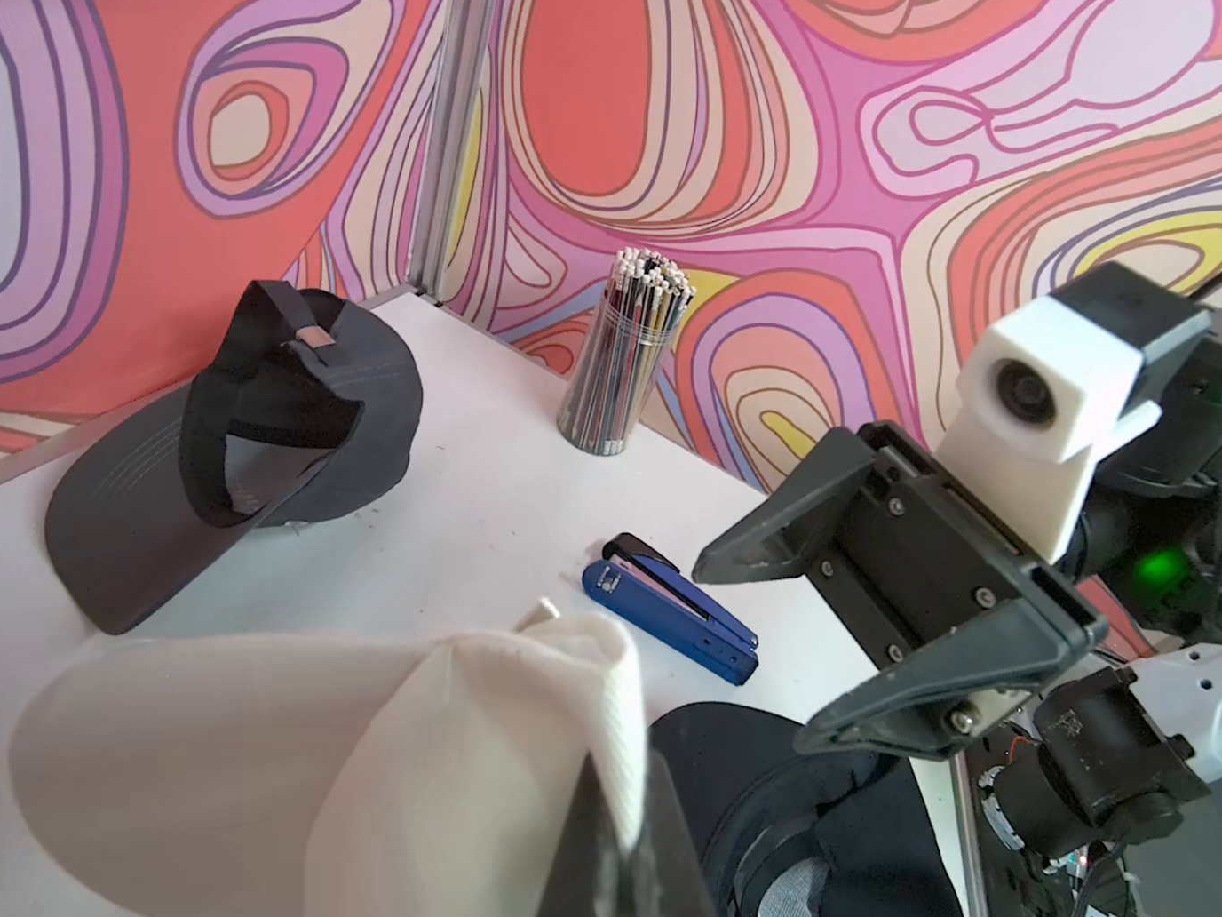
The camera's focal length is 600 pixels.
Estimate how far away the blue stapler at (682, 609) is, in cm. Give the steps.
True span ~ 14.3 cm
Opposite edges: (601, 560), (756, 655)
Apparent span = sqrt((756 - 601)**2 + (655 - 560)**2) = 182 px
Depth = focal length * true span / apparent span = 600 * 14.3 / 182 = 47.1 cm
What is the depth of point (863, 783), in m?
0.36
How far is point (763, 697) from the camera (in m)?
0.49
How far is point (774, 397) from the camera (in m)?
0.73
